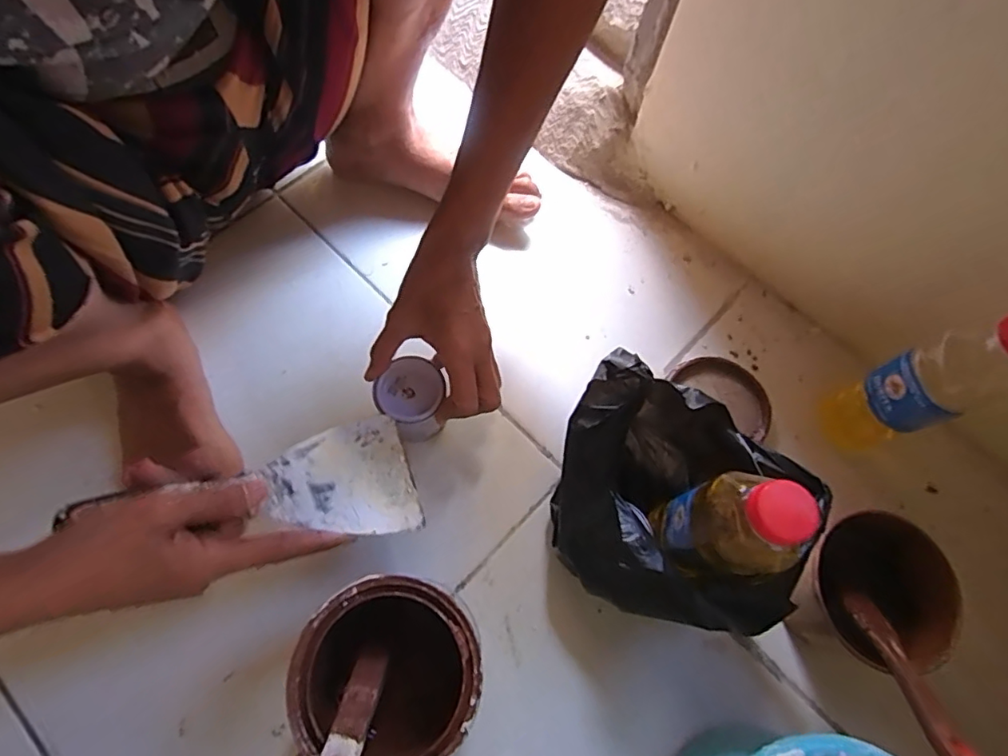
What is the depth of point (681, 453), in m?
0.324
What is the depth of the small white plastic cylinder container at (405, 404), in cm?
43.7
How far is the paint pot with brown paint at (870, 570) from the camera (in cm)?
39.5
